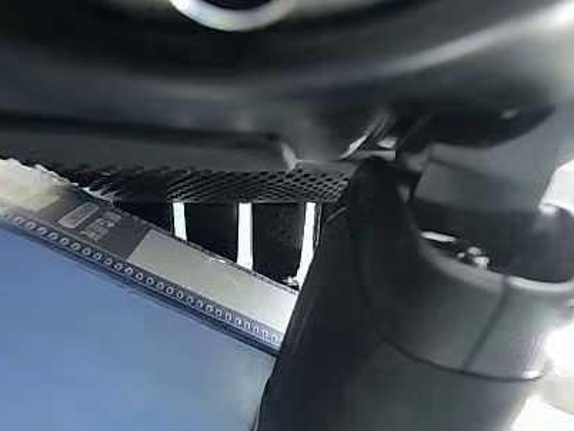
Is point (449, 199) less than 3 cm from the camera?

no

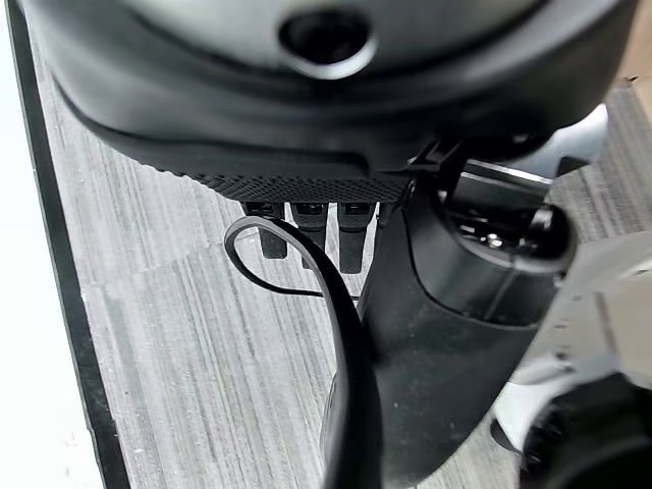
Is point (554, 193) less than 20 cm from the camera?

no

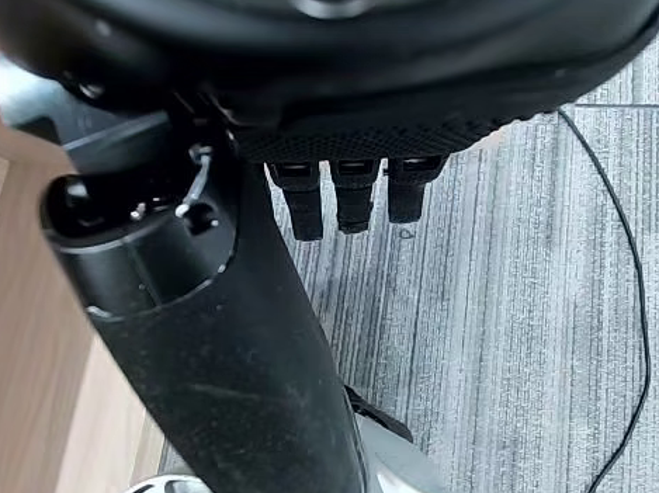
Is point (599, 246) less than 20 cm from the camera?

no

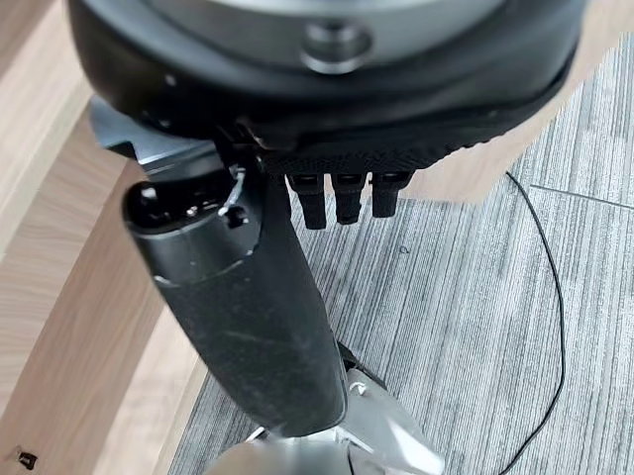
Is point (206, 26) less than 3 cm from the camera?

no

